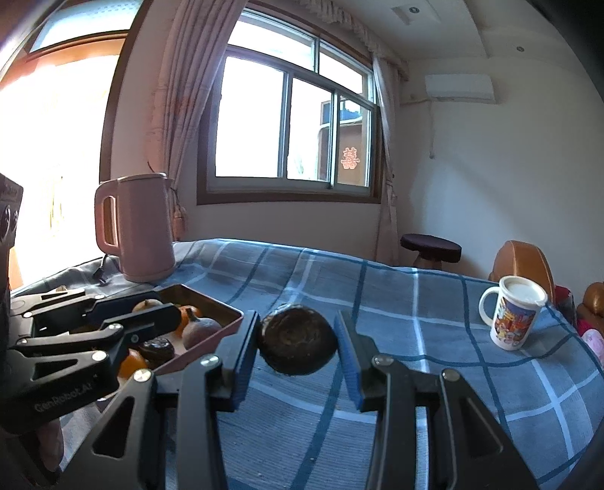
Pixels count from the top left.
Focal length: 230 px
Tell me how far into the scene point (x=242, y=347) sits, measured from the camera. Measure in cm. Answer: 8.9
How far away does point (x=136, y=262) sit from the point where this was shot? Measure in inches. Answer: 16.1
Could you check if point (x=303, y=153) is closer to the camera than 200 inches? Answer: Yes.
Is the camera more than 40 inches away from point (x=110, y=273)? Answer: No.
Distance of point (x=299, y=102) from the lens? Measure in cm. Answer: 149.4
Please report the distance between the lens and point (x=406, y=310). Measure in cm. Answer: 35.1
